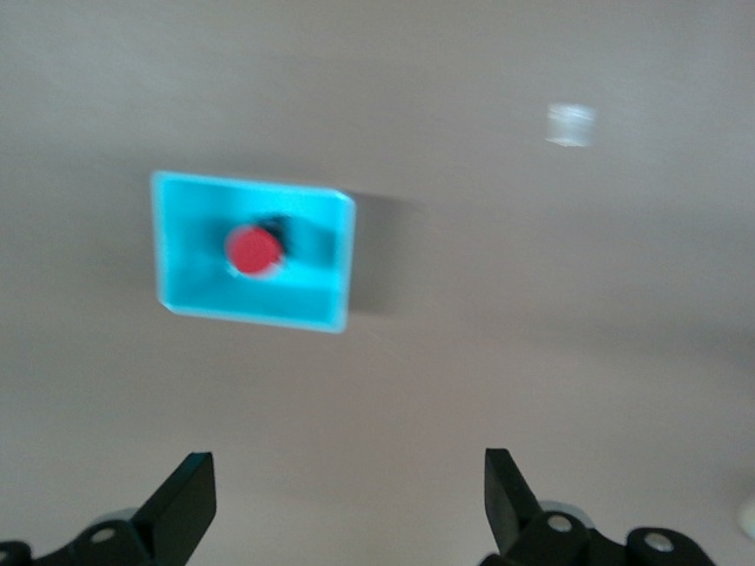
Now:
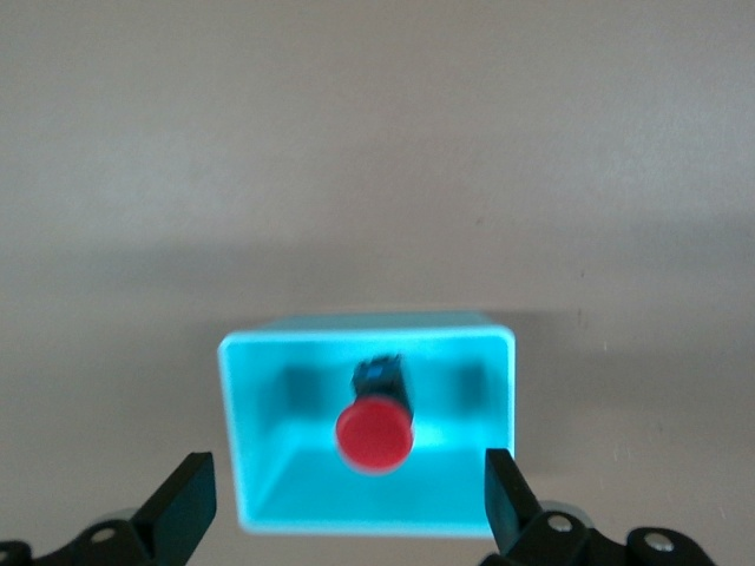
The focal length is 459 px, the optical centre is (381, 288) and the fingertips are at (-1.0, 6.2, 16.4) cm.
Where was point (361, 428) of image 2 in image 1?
[243, 244]
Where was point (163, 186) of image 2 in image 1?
[122, 59]
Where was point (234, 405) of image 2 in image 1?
[165, 226]
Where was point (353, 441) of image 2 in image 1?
[236, 252]
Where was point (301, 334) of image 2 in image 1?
[214, 181]
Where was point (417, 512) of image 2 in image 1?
[278, 310]
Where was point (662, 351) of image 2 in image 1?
[468, 238]
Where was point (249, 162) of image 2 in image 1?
[190, 50]
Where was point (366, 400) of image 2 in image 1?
[251, 227]
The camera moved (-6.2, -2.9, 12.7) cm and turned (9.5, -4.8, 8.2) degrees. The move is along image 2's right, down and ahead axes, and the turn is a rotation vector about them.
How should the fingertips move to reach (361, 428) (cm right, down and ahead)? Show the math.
Same point in image 1: (243, 244)
Lens distortion: small
Without the rotation = (243, 244) rotated by (-9.5, 4.8, -8.2) degrees = (284, 337)
Disparity in y = 337 - 428 = -91 px
Pixels from centre = 337 - 288 = 49 px
Depth = (focal length · move down - pixels from centre · move ahead) / disparity = (459 · (-2.9) - 49 · 12.7) / (-91) = (-1331.1 - 622.3) / (-91) = -1953.4 / (-91) = 21.5 cm
Right of the camera = (x - centre x) · depth / focal length = (361 - 381) · 21.5 / 459 = -0.9 cm
Down from the camera = (y - centre y) · depth / focal length = (428 - 288) · 21.5 / 459 = 6.6 cm
Offset = (right, down, depth) - fingertips = (-0.9, 6.6, 21.5) - (-1.0, 6.2, 16.4) = (0.1, 0.4, 5.1) cm
Between the fingers? no
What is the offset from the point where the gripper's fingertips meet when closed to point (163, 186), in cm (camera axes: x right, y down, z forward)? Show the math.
Same point in image 1: (122, 59)
Lens distortion: small
Without the rotation = (122, 59) rotated by (-9.5, 4.8, -8.2) degrees = (162, 187)
Disparity in x = 162 - 163 = -1 px, too small to triangulate
Depth ≈ 28.5 cm
Right of the camera ≈ -13.7 cm
Down from the camera ≈ -6.4 cm
Offset = (right, down, depth) - fingertips = (-13.7, -6.4, 28.5) - (-1.0, 6.2, 16.4) = (-12.7, -12.6, 12.1) cm
Between the fingers? no
